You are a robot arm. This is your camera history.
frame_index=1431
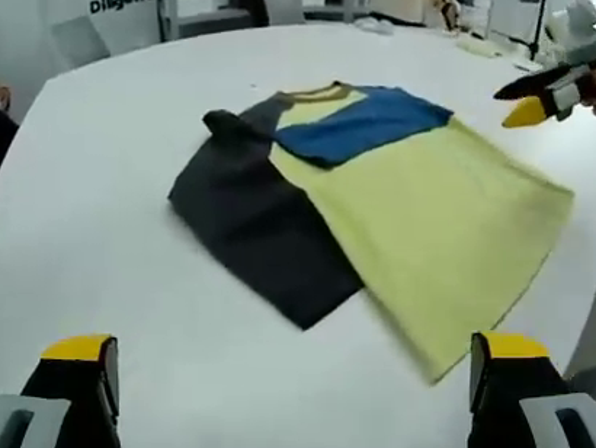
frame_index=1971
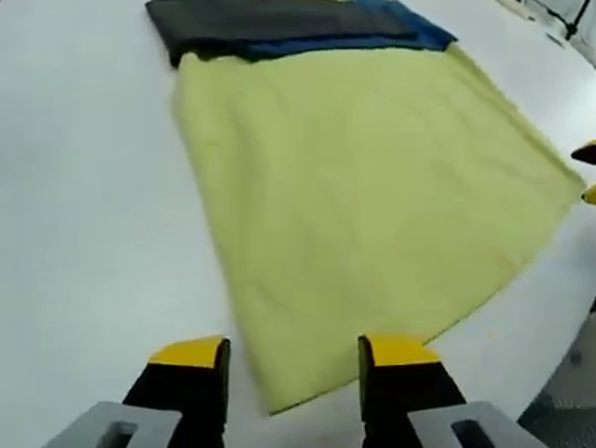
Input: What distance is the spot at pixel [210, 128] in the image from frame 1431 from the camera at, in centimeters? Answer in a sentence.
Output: The spot at pixel [210, 128] in the image from frame 1431 sits 35.6 centimetres from the camera.
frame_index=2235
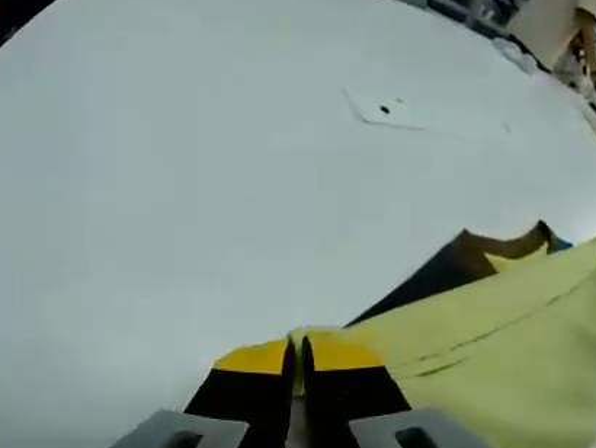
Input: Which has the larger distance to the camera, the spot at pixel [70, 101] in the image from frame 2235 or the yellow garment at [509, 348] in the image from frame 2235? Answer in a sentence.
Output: Of the spot at pixel [70, 101] in the image from frame 2235 and the yellow garment at [509, 348] in the image from frame 2235, the one farther from the camera is the spot at pixel [70, 101] in the image from frame 2235.
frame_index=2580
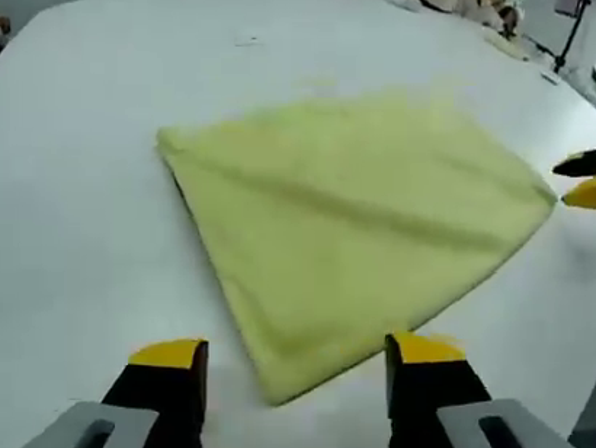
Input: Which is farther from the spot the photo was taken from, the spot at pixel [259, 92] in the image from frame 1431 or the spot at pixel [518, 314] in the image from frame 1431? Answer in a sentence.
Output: Of the two, the spot at pixel [259, 92] in the image from frame 1431 and the spot at pixel [518, 314] in the image from frame 1431, the farther is the spot at pixel [259, 92] in the image from frame 1431.
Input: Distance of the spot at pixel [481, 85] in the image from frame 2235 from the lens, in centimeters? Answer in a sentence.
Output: The spot at pixel [481, 85] in the image from frame 2235 appears at a camera distance of 41.8 centimetres.
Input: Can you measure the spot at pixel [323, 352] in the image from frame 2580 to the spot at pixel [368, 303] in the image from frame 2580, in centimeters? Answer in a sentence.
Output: The vector from the spot at pixel [323, 352] in the image from frame 2580 to the spot at pixel [368, 303] in the image from frame 2580 has a length of 4.2 centimetres.
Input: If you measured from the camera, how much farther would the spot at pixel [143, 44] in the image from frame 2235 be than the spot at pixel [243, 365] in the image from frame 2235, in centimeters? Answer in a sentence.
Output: The spot at pixel [143, 44] in the image from frame 2235 is farther from the camera than the spot at pixel [243, 365] in the image from frame 2235 by 16.6 centimetres.
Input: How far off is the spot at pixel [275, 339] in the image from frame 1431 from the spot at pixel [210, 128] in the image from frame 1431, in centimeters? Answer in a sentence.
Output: The actual distance between the spot at pixel [210, 128] in the image from frame 1431 and the spot at pixel [275, 339] in the image from frame 1431 is close to 26.7 centimetres.
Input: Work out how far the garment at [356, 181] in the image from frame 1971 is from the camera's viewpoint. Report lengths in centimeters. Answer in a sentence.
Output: The distance from the camera to the garment at [356, 181] in the image from frame 1971 is 17.9 centimetres.
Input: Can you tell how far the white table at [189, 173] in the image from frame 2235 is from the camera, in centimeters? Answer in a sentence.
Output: From the lens, the white table at [189, 173] in the image from frame 2235 is about 18.0 centimetres away.
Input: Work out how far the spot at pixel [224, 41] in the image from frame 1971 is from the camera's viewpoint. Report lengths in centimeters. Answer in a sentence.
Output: The camera depth at the spot at pixel [224, 41] in the image from frame 1971 is 21.4 centimetres.
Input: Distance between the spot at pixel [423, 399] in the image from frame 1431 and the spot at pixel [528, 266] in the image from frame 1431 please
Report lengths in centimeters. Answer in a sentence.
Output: As the crow flies, the spot at pixel [423, 399] in the image from frame 1431 to the spot at pixel [528, 266] in the image from frame 1431 is 17.6 centimetres.
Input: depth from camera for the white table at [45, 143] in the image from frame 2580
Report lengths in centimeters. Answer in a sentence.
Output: The photo places the white table at [45, 143] in the image from frame 2580 at a depth of 20.8 centimetres.
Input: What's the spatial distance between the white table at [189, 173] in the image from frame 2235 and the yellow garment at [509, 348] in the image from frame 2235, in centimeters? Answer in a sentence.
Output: The distance separating the white table at [189, 173] in the image from frame 2235 and the yellow garment at [509, 348] in the image from frame 2235 is roughly 21.8 centimetres.
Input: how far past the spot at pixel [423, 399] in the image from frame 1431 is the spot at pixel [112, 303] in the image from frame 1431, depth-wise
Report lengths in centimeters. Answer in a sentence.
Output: With the spot at pixel [423, 399] in the image from frame 1431 set to zero depth, the spot at pixel [112, 303] in the image from frame 1431 sits at 3.9 centimetres.
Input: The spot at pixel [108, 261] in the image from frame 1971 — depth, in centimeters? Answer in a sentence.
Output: The range from the camera to the spot at pixel [108, 261] in the image from frame 1971 is 13.1 centimetres.
